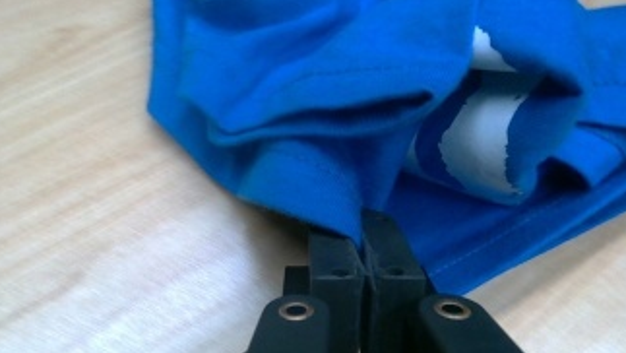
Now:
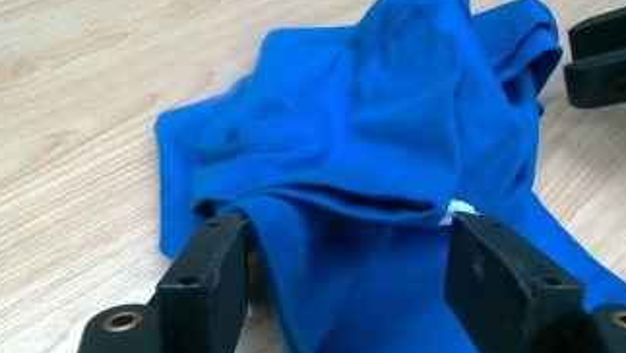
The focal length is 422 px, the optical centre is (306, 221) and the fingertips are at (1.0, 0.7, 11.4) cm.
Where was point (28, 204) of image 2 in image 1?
[31, 111]
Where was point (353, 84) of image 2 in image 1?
out of view
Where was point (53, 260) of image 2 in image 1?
[64, 182]
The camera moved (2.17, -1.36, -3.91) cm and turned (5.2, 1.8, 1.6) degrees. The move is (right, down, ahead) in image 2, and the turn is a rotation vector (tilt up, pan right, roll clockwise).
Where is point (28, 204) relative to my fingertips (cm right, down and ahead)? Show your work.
Same point in image 1: (31, 111)
Lens distortion: small
With the camera's turn undone = (31, 111) rotated by (-5.2, -1.8, -1.6) degrees = (15, 157)
Shift in y = 157 - 204 = -47 px
Pixels from centre = 157 - 221 = -64 px
Depth = (focal length × move down - pixels from centre × move ahead) / shift = (422 × (-1.36) - (-64) × (-3.91)) / (-47) = (-573.92 - 250.24) / (-47) = -824.16 / (-47) = 17.5 cm
Right of the camera ≈ -11.7 cm
Down from the camera ≈ -0.7 cm
Offset = (right, down, depth) - fingertips = (-11.7, -0.7, 17.5) - (1.0, 0.7, 11.4) = (-12.7, -1.4, 6.1) cm
Would the fingertips close on that exact spot? no
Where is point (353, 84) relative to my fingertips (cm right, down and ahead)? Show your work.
Same point in image 1: out of view, so can't triangulate
Depth by eye ≈ 17.3 cm
Right of the camera = (x - centre x) × depth / focal length = (353 - 306) × 17.3 / 422 = 1.9 cm
Down from the camera = (y - centre y) × depth / focal length = (84 - 221) × 17.3 / 422 = -5.6 cm
Offset = (right, down, depth) - fingertips = (1.9, -5.6, 17.3) - (1.0, 0.7, 11.4) = (0.9, -6.3, 5.9) cm
Would the fingertips close on that exact spot? no
